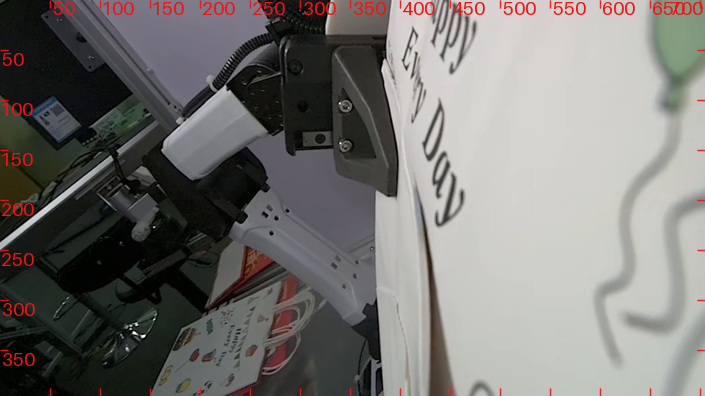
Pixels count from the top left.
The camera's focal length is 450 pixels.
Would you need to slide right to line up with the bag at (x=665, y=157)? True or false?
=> true
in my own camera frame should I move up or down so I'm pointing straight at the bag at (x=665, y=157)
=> up
